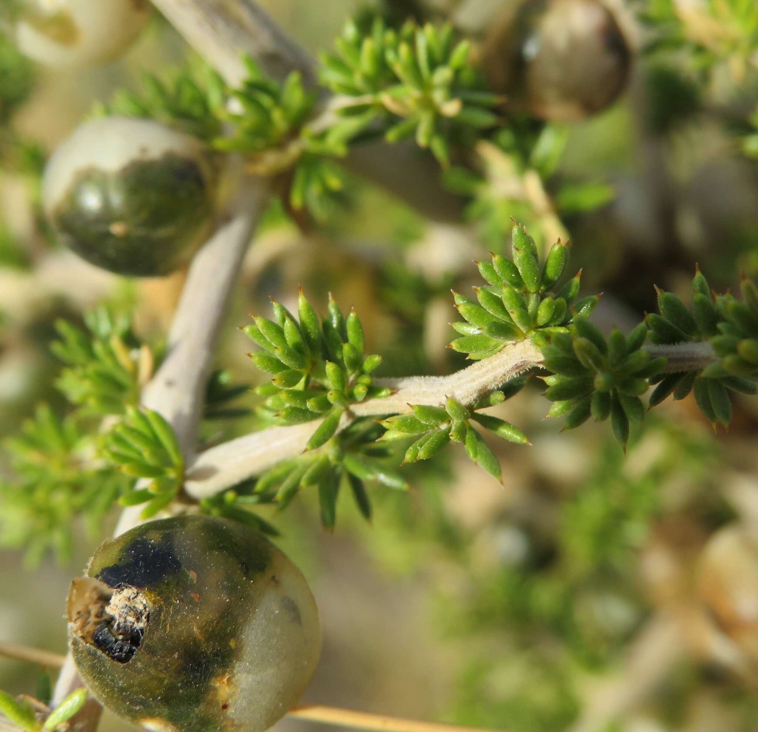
Query: Depth estimate for the round fruit seen at (130, 195), please.
A) 4.4 cm
B) 2.6 cm
Result: A
Query: From this photo, how wide is the hairy stem seen at (185, 367)? (in cm)
Result: 0.2 cm
